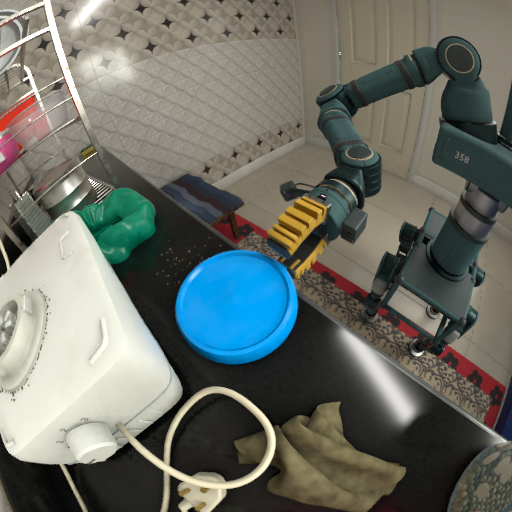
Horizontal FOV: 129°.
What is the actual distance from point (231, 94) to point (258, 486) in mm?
1987

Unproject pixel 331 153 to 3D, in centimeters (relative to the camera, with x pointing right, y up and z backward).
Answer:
(80.4, 109.1, -216.9)

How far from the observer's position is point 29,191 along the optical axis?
2.225 ft

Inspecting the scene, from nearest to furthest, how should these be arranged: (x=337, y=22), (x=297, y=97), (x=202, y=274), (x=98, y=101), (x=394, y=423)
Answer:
(x=394, y=423) → (x=202, y=274) → (x=98, y=101) → (x=337, y=22) → (x=297, y=97)

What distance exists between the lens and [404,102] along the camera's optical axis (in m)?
1.291

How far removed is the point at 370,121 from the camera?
166.3 cm

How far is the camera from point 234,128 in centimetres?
167.0

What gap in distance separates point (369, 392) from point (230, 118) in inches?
74.87

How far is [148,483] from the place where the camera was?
12.9 cm

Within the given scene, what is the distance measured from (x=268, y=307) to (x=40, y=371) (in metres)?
0.215

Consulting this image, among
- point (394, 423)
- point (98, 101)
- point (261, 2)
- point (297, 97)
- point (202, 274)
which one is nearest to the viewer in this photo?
point (394, 423)

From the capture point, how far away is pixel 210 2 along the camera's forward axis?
0.838 meters

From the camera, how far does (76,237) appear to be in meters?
0.177

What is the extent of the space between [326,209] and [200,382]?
23.7 cm

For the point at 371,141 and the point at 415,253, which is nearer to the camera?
the point at 415,253

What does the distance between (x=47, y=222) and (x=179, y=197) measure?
42.21 inches

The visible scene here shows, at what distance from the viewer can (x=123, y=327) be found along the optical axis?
4.53 inches

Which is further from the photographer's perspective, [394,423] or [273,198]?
[273,198]

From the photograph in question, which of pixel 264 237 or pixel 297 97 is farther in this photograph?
pixel 297 97

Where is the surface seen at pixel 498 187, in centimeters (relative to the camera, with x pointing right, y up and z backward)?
(52.6, 14.8, -27.4)

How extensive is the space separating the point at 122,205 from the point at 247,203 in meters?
1.450

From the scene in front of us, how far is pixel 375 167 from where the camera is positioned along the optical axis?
28.4 cm

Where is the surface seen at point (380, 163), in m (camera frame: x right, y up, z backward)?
(0.186, 0.138, -0.286)
